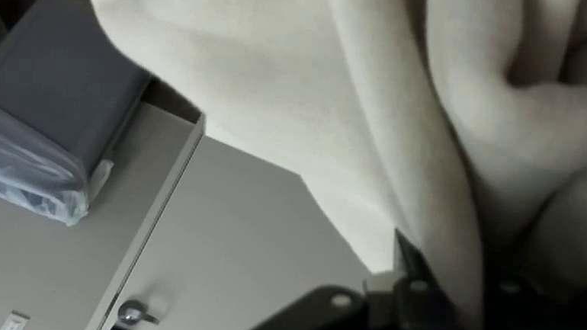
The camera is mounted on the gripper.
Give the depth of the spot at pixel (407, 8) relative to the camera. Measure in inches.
The camera is 5.6 in from the spot at pixel (407, 8).
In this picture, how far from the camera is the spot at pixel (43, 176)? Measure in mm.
It's 1904 mm away.
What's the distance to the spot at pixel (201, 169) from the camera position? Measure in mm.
Somewhere near 2315 mm.
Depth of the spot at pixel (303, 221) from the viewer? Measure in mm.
Roughly 2297 mm.
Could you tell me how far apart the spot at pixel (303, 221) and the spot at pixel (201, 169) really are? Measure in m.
It comes to 0.468 m.
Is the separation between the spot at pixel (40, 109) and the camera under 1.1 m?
no
